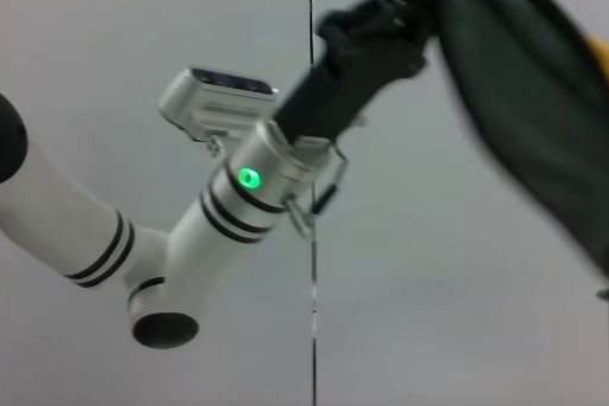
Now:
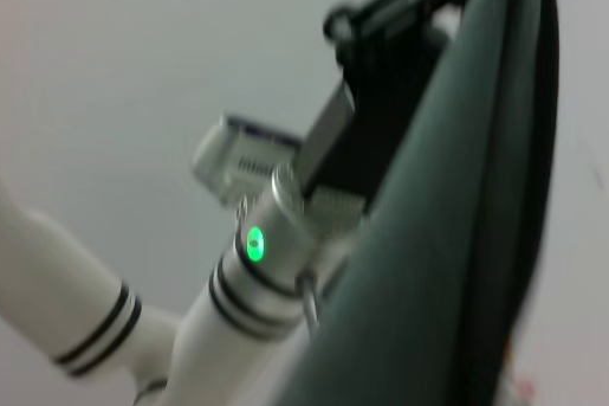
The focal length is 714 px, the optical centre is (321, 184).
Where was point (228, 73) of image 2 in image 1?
[167, 23]
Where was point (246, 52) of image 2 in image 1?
[180, 0]
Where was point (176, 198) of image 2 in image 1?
[142, 145]
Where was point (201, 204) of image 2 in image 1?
[166, 147]
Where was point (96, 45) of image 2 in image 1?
[40, 16]
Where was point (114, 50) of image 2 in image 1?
[57, 18]
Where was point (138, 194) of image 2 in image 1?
[107, 148]
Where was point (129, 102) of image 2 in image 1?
[81, 65]
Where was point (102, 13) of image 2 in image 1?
out of view
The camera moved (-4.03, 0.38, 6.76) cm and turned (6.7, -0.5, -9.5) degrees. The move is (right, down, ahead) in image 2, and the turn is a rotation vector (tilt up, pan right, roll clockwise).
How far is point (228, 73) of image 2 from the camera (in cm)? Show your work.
Match in image 1: (167, 23)
Lens distortion: small
Corrected for the turn = (167, 23) rotated by (-6.7, 0.5, 9.5) degrees = (198, 87)
Disparity in x = 198 − 228 = -30 px
Pixels from centre = 198 − 321 = -123 px
Depth = (focal length × move right − pixels from centre × move ahead) / disparity = (714 × (-4.03) − (-123) × 6.76) / (-30) = (-2877.42 − (-831.48)) / (-30) = -2045.94 / (-30) = 68.2 cm
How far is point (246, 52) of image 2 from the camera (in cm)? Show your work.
Match in image 1: (180, 0)
Lens distortion: small
Corrected for the turn = (180, 0) rotated by (-6.7, 0.5, 9.5) degrees = (214, 67)
Disparity in x = 214 − 246 = -32 px
Pixels from centre = 214 − 321 = -107 px
Depth = (focal length × move right − pixels from centre × move ahead) / disparity = (714 × (-4.03) − (-107) × 6.76) / (-32) = (-2877.42 − (-723.32)) / (-32) = -2154.1 / (-32) = 67.3 cm
